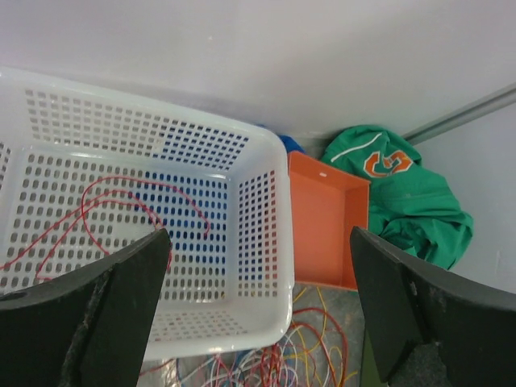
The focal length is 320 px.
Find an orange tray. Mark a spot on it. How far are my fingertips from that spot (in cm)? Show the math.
Where the fingertips would meet: pixel (259, 234), depth ≈ 14.9 cm
Orange tray: pixel (330, 197), depth ≈ 60.7 cm
Ahead = object depth − fingertip depth = 60.7 − 14.9 = 45.8 cm
Right of the fingertips ≈ 13.3 cm
Down from the fingertips ≈ -1.3 cm
Straight-line distance = √(ahead² + right² + down²) = √(45.8² + 13.3² + (-1.3)²) = 47.7 cm
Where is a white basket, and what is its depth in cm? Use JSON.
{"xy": [70, 135], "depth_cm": 37.3}
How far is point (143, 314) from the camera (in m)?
0.116
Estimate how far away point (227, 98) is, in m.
0.439
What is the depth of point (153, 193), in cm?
42.7
